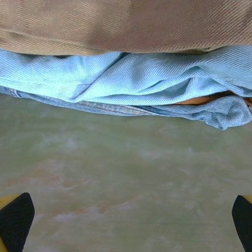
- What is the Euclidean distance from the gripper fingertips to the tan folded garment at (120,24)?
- Approximately 11.5 centimeters.
